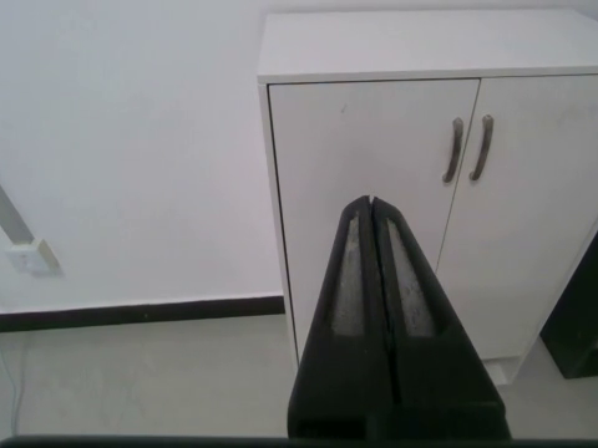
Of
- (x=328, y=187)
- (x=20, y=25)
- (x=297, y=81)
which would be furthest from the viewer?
(x=20, y=25)

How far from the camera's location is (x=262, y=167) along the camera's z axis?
813 millimetres

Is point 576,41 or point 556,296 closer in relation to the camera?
point 576,41

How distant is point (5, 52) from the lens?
2.235ft

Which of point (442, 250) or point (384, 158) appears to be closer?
point (384, 158)

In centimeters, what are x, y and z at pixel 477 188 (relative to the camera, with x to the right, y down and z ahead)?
(24.4, -4.9, 53.7)

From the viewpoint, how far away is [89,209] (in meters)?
0.877

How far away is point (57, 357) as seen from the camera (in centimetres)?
105.9

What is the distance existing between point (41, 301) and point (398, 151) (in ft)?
3.216

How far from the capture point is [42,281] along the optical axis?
39.91 inches

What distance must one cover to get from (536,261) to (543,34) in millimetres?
346

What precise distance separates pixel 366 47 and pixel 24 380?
1.082m

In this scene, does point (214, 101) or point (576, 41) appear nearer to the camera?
point (576, 41)

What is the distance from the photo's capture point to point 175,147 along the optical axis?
788 millimetres

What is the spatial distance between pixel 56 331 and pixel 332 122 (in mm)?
1013

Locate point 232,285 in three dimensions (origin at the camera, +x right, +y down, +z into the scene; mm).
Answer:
(-164, 154, 1039)

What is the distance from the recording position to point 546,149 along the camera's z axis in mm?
500

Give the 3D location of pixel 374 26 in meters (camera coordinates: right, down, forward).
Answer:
(0.105, -0.274, 0.560)

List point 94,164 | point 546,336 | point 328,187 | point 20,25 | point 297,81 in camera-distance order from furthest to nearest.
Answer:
1. point 546,336
2. point 94,164
3. point 20,25
4. point 328,187
5. point 297,81

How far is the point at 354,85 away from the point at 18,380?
107.3 centimetres

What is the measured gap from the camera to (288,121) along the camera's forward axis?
45.6 cm

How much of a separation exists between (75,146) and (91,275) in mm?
351

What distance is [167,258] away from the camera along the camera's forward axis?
0.973 m
